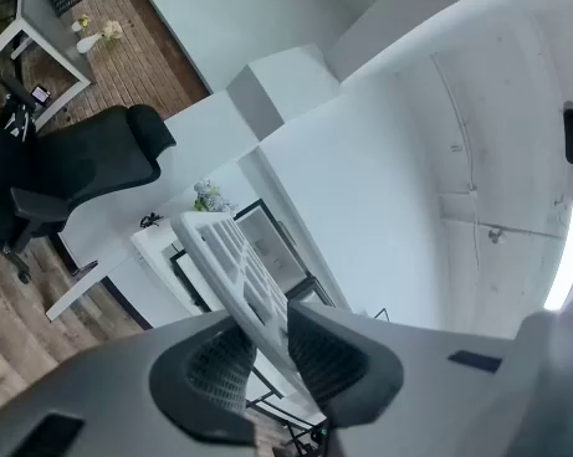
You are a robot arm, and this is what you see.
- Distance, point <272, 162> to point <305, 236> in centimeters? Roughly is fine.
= 57
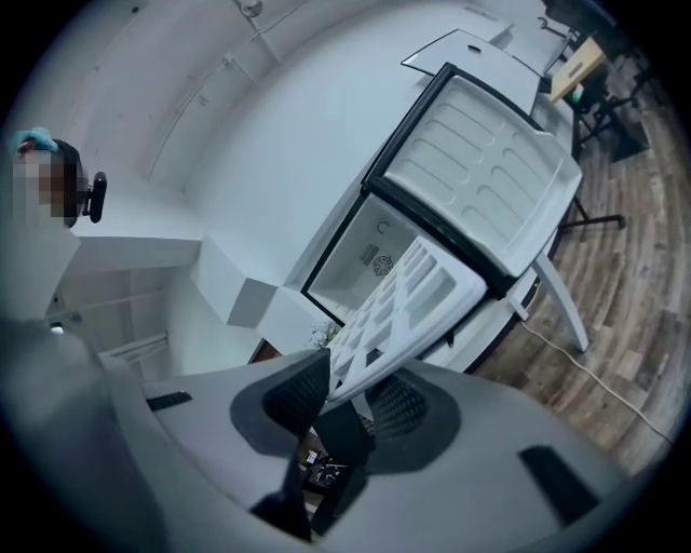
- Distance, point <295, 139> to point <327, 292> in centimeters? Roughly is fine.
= 104
